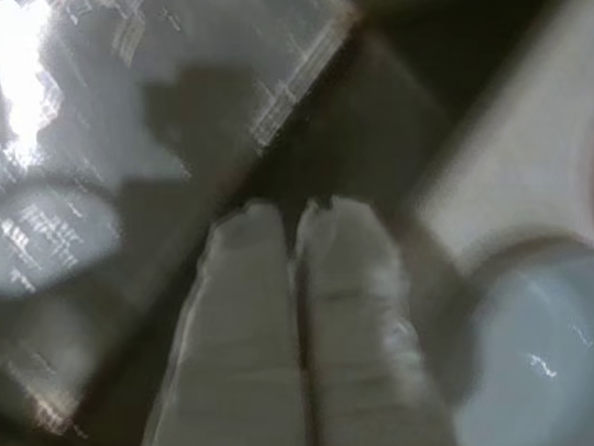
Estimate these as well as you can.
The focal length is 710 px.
What distance separates pixel <44, 57> from pixel <101, 55>? Give it in cm. Roughly is fine. Answer: Around 4 centimeters.
Depth of pixel <285, 158> from the viewer? Give it in cm. Roughly is fine. Answer: Depth: 50 centimeters.
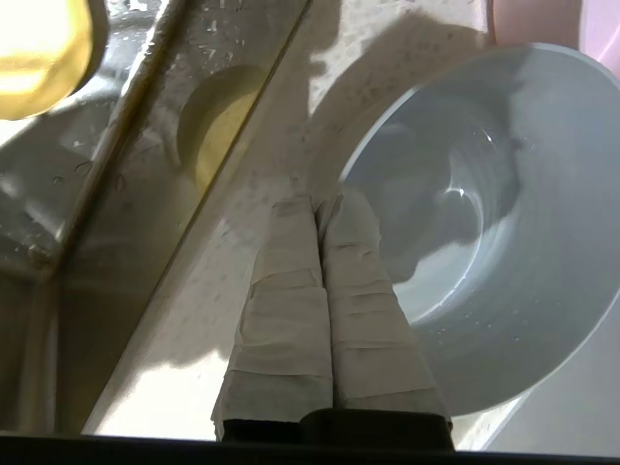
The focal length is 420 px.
What distance separates pixel <164, 349> from the counter at pixel <194, 310>? Give it in cm. Roughly is fine. Answer: Around 2 centimeters.
Depth of pixel <146, 169> from the viewer? Give it in cm. Roughly is fine. Answer: Depth: 33 centimeters.
